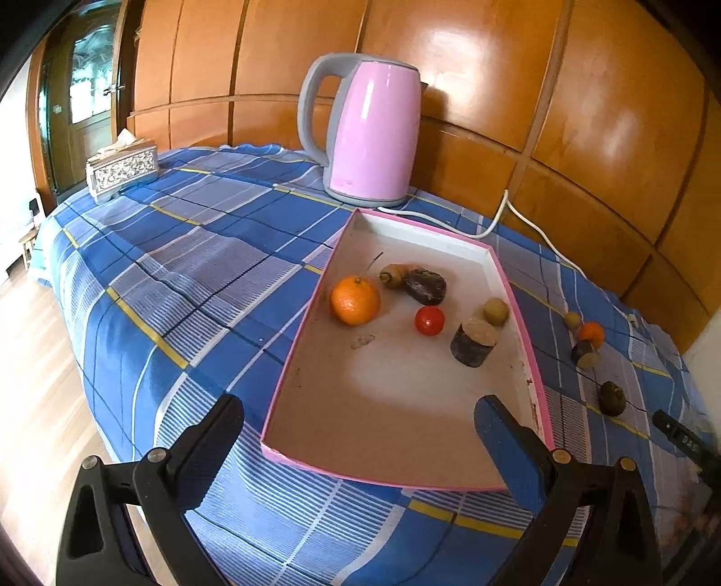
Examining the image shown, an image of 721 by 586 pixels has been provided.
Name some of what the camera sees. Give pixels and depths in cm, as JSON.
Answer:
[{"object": "red tomato", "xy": [429, 320], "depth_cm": 21.4}, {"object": "blue plaid cloth", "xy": [180, 253], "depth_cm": 25.9}, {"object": "pink-rimmed tray", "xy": [299, 343], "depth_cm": 17.5}, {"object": "pink kettle", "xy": [372, 131], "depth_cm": 32.2}]

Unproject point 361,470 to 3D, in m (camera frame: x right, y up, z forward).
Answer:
(0.002, -0.091, 0.143)

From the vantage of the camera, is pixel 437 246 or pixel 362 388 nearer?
pixel 362 388

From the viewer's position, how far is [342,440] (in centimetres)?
15.4

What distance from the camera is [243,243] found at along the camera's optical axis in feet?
0.940

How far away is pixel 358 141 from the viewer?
1.094 ft

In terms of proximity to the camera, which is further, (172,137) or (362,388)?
(172,137)

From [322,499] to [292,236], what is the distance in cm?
27.1

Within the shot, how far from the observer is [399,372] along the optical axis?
0.196 meters

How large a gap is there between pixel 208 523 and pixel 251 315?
0.529ft

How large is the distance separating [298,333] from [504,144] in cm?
50.3

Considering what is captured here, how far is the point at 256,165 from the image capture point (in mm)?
496

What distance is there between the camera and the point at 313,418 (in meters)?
0.161

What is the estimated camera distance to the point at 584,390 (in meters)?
0.223

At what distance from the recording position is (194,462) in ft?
0.210

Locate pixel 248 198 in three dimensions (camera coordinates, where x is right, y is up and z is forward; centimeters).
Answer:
(-16.8, 17.7, 37.6)

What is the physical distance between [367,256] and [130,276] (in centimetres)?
26.3

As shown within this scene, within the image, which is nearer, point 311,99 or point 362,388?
point 362,388
